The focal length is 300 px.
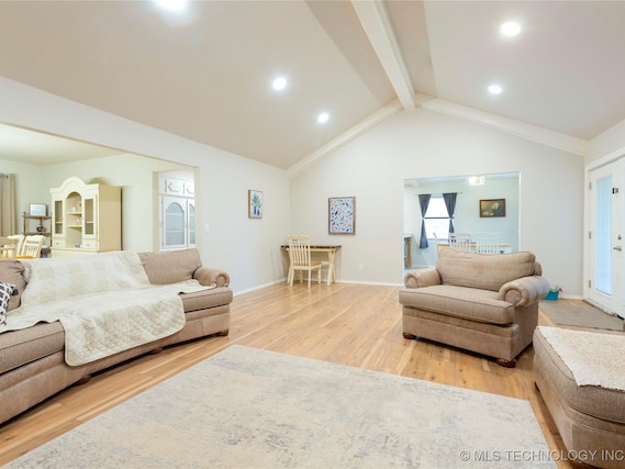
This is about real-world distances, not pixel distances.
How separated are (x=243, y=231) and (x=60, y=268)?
9.50 feet

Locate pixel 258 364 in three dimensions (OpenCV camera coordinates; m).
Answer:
(-0.44, 1.05, 2.46)

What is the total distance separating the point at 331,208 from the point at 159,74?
3962 millimetres

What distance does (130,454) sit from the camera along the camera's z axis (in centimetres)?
148

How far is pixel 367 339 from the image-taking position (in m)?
3.04

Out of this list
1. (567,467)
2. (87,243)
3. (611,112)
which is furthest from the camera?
(87,243)

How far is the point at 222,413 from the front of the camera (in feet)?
5.93

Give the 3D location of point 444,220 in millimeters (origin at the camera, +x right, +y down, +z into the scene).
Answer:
(3593, -394, 8369)

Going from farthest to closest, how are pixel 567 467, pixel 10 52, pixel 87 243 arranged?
pixel 87 243
pixel 10 52
pixel 567 467

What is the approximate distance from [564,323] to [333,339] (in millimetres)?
2695

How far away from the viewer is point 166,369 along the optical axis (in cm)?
240

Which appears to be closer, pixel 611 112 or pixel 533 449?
pixel 533 449

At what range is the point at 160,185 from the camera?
5246 millimetres

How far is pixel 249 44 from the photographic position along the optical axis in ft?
10.4

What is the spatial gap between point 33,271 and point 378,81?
16.4ft

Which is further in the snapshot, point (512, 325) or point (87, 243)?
point (87, 243)

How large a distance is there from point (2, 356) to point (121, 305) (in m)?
0.79

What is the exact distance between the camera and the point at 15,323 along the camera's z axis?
1.97 m

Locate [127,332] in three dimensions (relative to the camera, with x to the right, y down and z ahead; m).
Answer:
(-1.46, 0.77, 2.39)

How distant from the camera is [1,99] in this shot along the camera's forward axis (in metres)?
2.48

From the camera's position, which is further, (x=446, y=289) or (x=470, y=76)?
(x=470, y=76)

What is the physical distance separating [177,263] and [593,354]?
356 centimetres

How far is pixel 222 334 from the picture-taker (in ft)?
10.3
